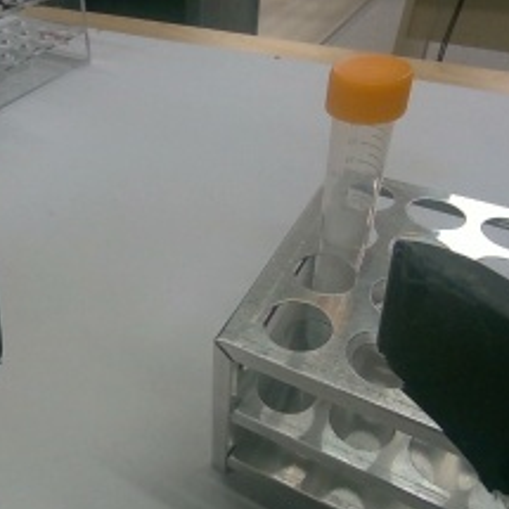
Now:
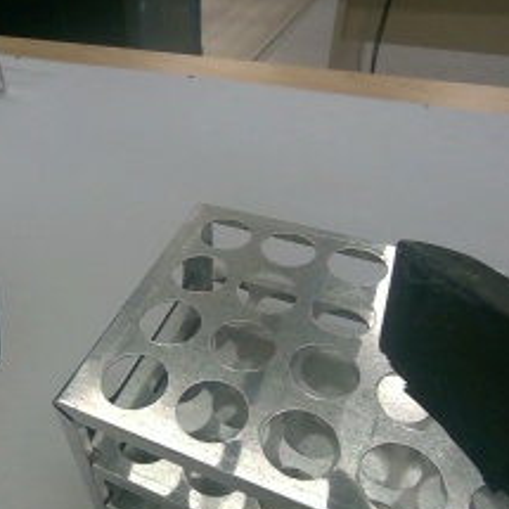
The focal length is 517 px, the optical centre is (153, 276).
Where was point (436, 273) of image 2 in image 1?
on the gripper
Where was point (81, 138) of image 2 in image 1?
[169, 110]
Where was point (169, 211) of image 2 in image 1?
[265, 185]
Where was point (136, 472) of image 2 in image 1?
[278, 421]
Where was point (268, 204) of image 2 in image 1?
hidden
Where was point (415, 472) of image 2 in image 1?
out of view
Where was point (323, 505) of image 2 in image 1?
out of view
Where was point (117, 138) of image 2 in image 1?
[206, 112]
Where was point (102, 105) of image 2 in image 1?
[188, 79]
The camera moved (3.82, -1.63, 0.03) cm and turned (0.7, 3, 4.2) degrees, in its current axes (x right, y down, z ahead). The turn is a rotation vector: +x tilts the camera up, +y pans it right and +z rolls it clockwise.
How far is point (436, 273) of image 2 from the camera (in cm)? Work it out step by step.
Match in image 1: it moves with the camera, so can't triangulate
Depth ≈ 8.4 cm
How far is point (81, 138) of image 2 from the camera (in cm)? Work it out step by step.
Match in image 1: (169, 110)
Lens distortion: small
Corrected for the turn = (169, 110) rotated by (-0.7, -3, -4.2) degrees = (130, 117)
Parallax in x = 130 - 81 = 49 px
Pixels from centre = 130 - 153 = -23 px
Depth = (focal length · move right - pixels from centre · move ahead) / parallax = (517 · 3.82 - (-23) · 0.03) / 49 = (1974.94 - (-0.69)) / 49 = 1975.63 / 49 = 40.3 cm
